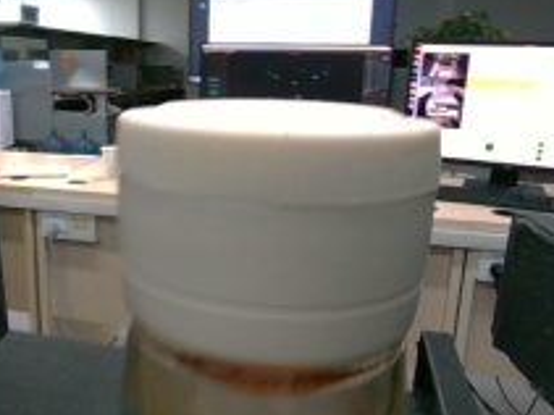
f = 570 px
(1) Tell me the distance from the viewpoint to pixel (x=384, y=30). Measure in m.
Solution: 4.262 m, roughly.
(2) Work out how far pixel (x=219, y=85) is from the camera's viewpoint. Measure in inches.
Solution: Maybe 67.8 in.
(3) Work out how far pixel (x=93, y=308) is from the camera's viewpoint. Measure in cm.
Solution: I'd say 153.8 cm.
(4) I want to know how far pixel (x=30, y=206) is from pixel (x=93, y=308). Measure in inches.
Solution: Roughly 13.1 in.
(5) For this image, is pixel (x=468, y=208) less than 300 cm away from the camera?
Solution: Yes.
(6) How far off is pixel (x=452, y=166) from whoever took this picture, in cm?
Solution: Around 182.5 cm.
